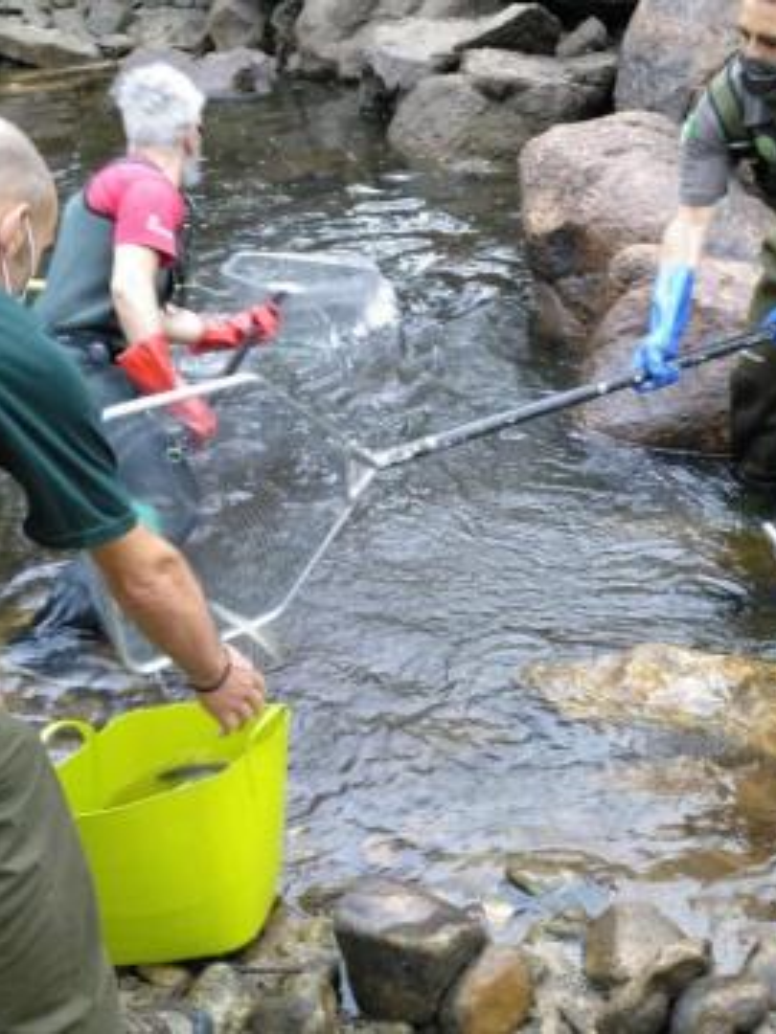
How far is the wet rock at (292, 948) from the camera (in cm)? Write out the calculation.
Endpoints: (234, 963), (338, 963)
True size ≈ 25.1 cm
Size in the image = 338 - 234 = 104 px
Focal length ≈ 1400 px
Distance = focal length · true size / size in the image = 1400 · 25.1 / 104 = 337.9 cm
